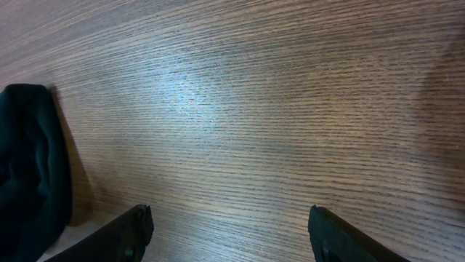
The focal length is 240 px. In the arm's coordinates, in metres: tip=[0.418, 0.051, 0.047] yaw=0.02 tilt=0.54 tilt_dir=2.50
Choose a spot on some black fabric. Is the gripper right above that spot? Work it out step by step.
Black fabric: pixel (34, 166)
Spot straight below the gripper: (269, 177)
Error right in the image ≈ -0.273 m
Error up in the image ≈ -0.027 m (as if seen from straight overhead; perspective puts the point's pixel above the landing spot)
Image right, in the arm's axes = (cos(yaw), sin(yaw)) = (cos(0.02), sin(0.02)) = (1.000, 0.020)
Image up, in the arm's axes = (-sin(yaw), cos(yaw)) = (-0.020, 1.000)
Move = error right · image right + error up · image up = -0.273 · (1.000, 0.020) + (-0.027) · (-0.020, 1.000) = (-0.272, -0.032) m
Target = tip + move = (0.418, 0.051) + (-0.272, -0.032) = (0.146, 0.019) m
Length of the move = √((-0.272)² + (-0.032)²) = 0.274 m
Lined up (within 0.02 m)? 0.274 ≥ 0.02, so no
